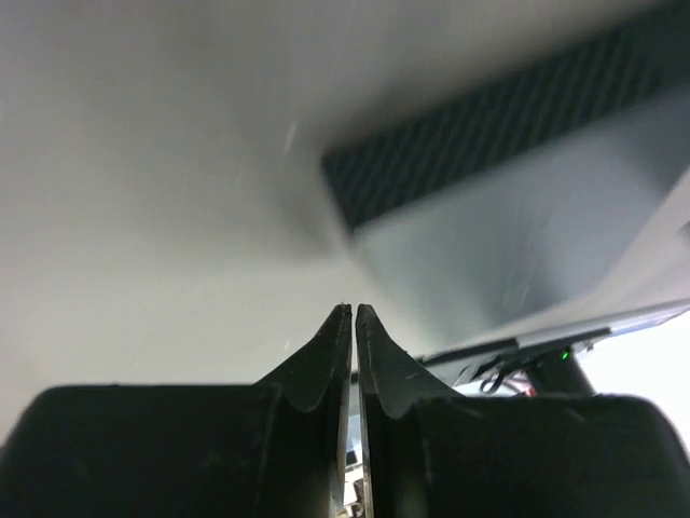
Query: Please report the distance between the lens and pixel x=223, y=30.
a) 3.7 cm
b) 7.4 cm
Result: b
Query: Range to pixel x=396, y=117?
a) 10.6 cm
b) 20.2 cm
Result: a
Query: Which one's nearer, pixel x=220, y=158 or pixel x=140, y=275?
a) pixel x=220, y=158
b) pixel x=140, y=275
Result: a
Query: How far off is pixel x=419, y=286 from whoever took this picture?
a) 14.3 cm
b) 8.4 cm
Result: a
